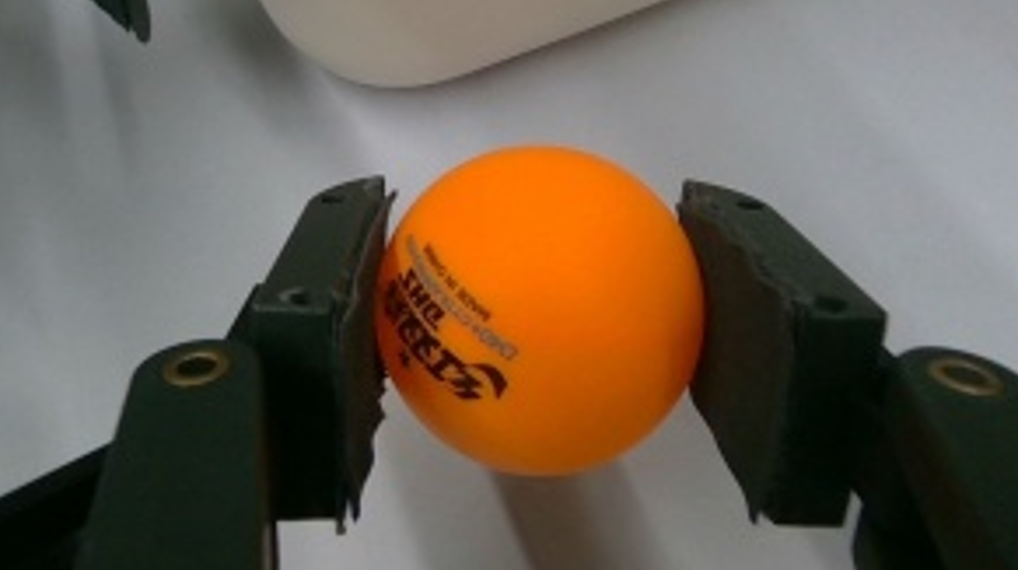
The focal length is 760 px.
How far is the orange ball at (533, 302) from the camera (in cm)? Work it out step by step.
True span ≈ 3.2 cm
Edges: (425, 194), (657, 426)
Span in the image = sqrt((657 - 425)^2 + (426 - 194)^2) = 328 px
Depth = focal length * true span / span in the image = 760 * 3.2 / 328 = 7.4 cm
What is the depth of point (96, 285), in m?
0.158
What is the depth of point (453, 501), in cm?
13.1
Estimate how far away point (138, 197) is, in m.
0.168
